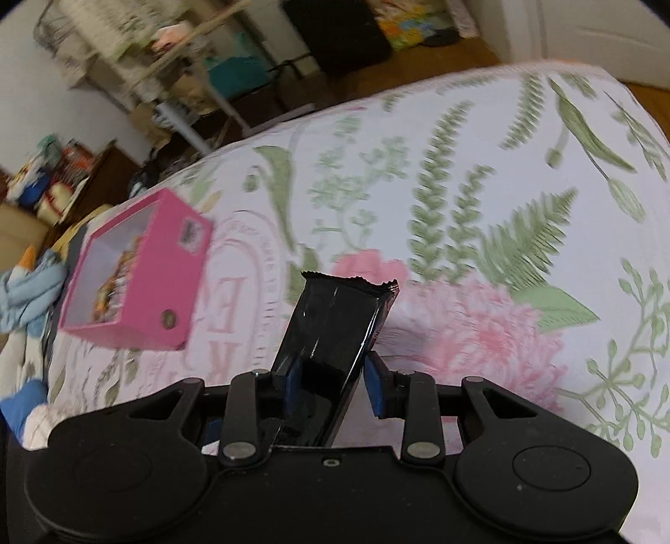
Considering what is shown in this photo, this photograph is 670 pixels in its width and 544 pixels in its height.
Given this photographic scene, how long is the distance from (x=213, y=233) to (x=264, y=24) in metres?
1.447

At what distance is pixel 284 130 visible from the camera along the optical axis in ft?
1.611

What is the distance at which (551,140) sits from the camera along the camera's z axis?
0.821 ft

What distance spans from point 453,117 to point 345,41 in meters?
1.258

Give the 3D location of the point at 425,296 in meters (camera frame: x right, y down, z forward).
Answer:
(0.082, 0.006, 0.262)

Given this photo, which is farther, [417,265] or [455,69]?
[455,69]

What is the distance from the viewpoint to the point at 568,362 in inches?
7.19

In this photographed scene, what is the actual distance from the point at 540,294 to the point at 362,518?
242 mm

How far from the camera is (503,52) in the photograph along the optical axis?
0.855m

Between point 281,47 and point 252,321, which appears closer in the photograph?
point 252,321

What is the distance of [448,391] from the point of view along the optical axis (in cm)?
9.3

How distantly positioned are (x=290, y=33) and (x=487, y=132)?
1.513 m

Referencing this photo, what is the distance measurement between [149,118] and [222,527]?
2019 mm

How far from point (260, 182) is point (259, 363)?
276 millimetres

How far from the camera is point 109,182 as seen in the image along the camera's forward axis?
110.3 cm

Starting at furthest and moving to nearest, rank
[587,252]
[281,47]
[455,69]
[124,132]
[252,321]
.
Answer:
[124,132] → [281,47] → [455,69] → [252,321] → [587,252]

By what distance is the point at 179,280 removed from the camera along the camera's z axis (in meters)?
0.389

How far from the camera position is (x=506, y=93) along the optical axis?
303 mm

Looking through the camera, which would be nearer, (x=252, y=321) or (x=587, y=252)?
(x=587, y=252)

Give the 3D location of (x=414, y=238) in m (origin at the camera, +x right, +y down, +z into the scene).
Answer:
(0.080, -0.049, 0.289)

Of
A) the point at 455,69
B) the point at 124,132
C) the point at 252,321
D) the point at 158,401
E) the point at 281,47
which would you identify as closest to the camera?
the point at 158,401

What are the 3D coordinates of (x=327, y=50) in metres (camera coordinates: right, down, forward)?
(-0.016, -1.158, 1.182)

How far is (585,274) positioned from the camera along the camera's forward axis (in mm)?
196
